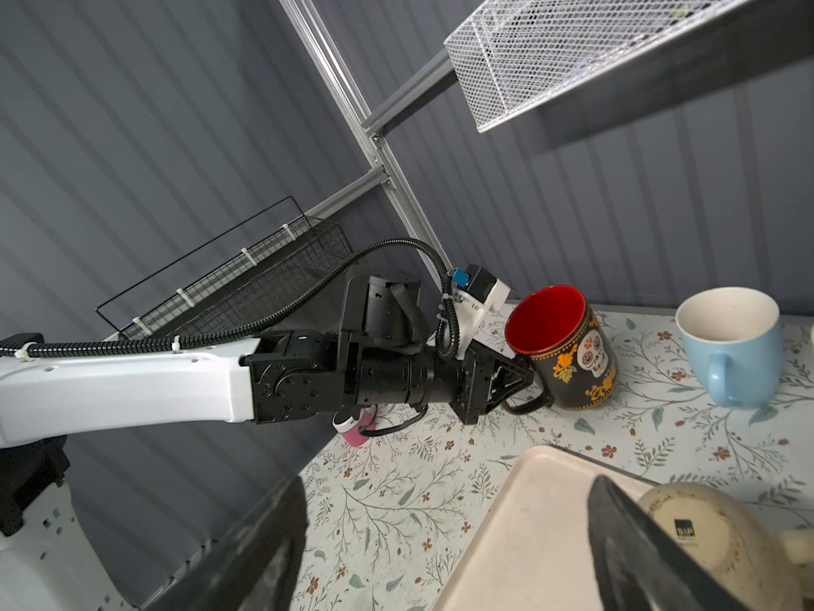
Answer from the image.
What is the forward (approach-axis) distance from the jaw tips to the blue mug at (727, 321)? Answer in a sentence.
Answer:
The approach depth from the fingertips to the blue mug at (727, 321) is about 26 centimetres.
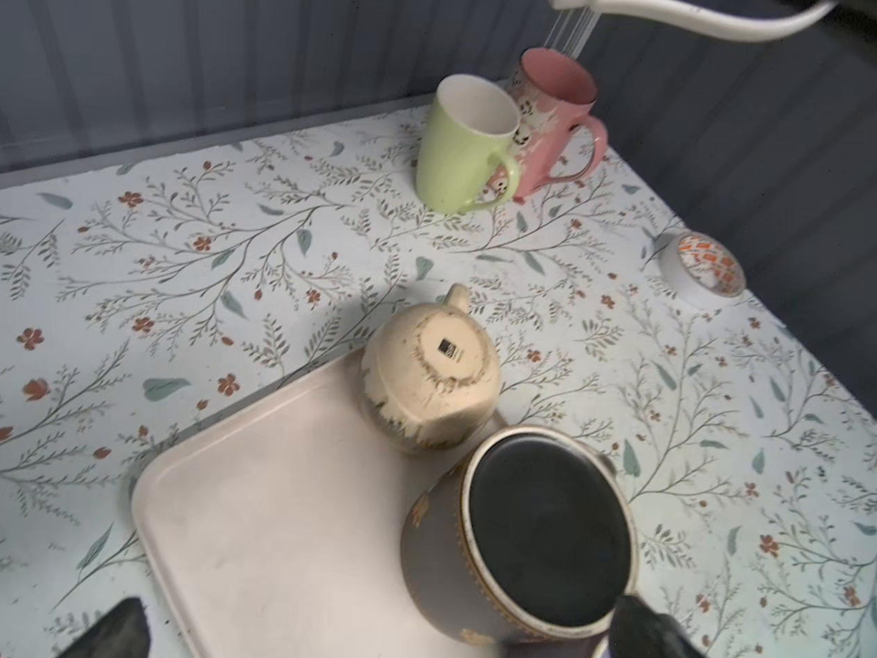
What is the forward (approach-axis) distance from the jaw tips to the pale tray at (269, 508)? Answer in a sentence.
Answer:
The approach depth from the fingertips to the pale tray at (269, 508) is about 18 centimetres.
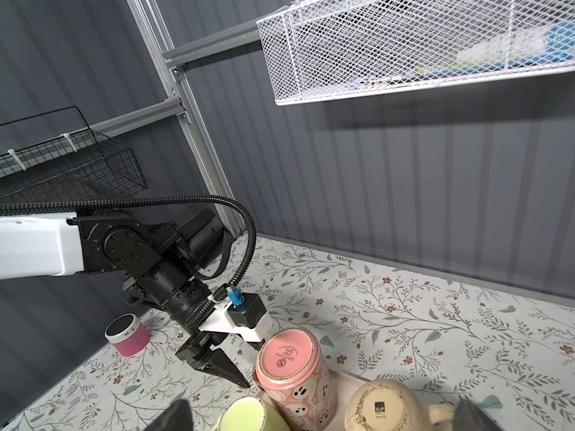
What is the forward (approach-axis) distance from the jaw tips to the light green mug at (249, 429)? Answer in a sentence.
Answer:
The approach depth from the fingertips to the light green mug at (249, 429) is about 15 centimetres.
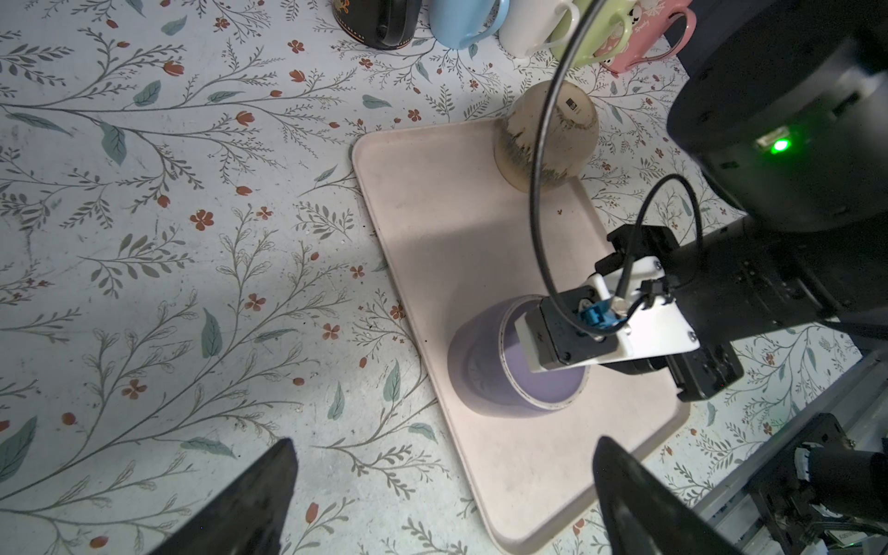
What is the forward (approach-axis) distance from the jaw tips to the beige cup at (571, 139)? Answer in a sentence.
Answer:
The approach depth from the fingertips to the beige cup at (571, 139) is about 27 centimetres.
